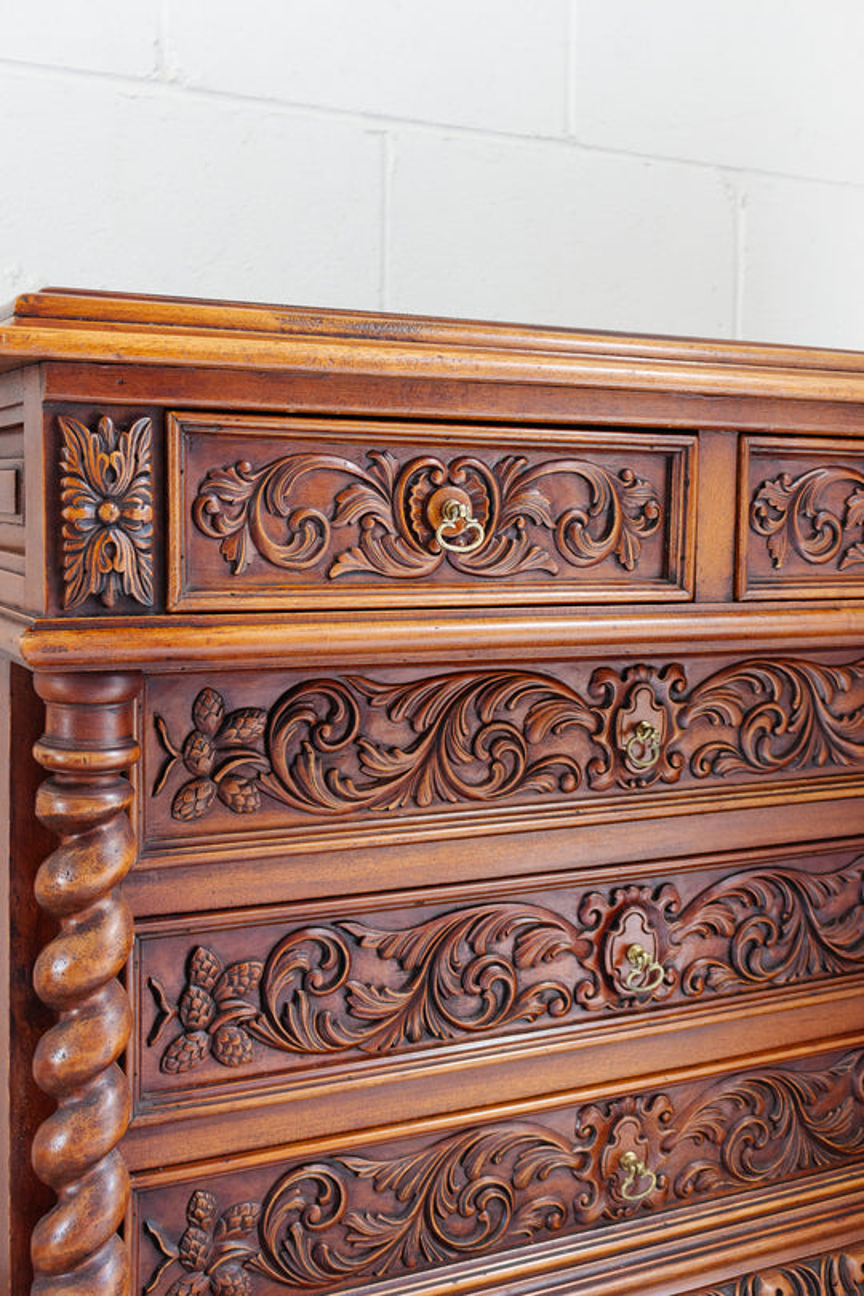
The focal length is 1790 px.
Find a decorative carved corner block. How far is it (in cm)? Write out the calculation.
Position in the image: (106, 512)
Opposite edges: (104, 418), (109, 607)
Size in pixels = √((109 - 104)² + (607 - 418)²) = 189 px
Actual size ≈ 12.9 cm
Depth = focal length · actual size / size in pixels = 1790 · 12.9 / 189 = 122.2 cm
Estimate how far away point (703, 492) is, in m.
1.451
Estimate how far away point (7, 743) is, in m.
1.325
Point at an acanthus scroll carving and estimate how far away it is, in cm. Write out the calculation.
Position in the image: (416, 514)
Opposite edges: (192, 511), (660, 517)
Size in pixels = √((660 - 192)² + (517 - 511)²) = 468 px
Actual size ≈ 34.9 cm
Depth = focal length · actual size / size in pixels = 1790 · 34.9 / 468 = 133.5 cm
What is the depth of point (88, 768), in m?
1.234
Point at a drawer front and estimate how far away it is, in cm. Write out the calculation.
Position in the image: (423, 516)
Opposite edges: (173, 511), (687, 516)
Size in pixels = √((687 - 173)² + (516 - 511)²) = 514 px
Actual size ≈ 38.4 cm
Depth = focal length · actual size / size in pixels = 1790 · 38.4 / 514 = 133.7 cm
